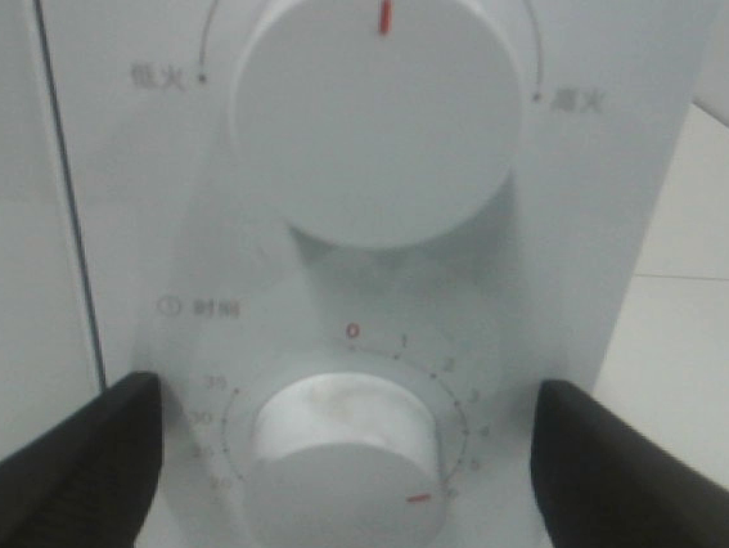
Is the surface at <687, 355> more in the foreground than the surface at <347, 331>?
no
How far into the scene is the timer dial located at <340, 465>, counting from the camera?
11 cm
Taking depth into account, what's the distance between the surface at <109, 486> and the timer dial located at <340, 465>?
4 cm
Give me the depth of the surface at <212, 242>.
10 cm
